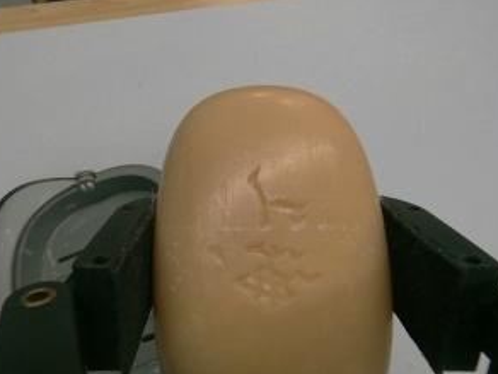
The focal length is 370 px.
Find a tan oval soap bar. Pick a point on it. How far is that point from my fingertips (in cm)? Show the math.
Where the fingertips would meet: at (260, 222), depth ≈ 11.2 cm
Tan oval soap bar: at (273, 308), depth ≈ 7.4 cm
Forward = object depth - fingertip depth = 7.4 - 11.2 = -3.8 cm
Right of the fingertips ≈ -0.1 cm
Down from the fingertips ≈ 1.5 cm
Straight-line distance = sqrt(forward^2 + right^2 + down^2) = sqrt((-3.8)^2 + (-0.1)^2 + 1.5^2) = 4.1 cm
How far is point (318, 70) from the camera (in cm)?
30.3
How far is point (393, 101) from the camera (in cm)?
28.9
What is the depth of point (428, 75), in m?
0.311
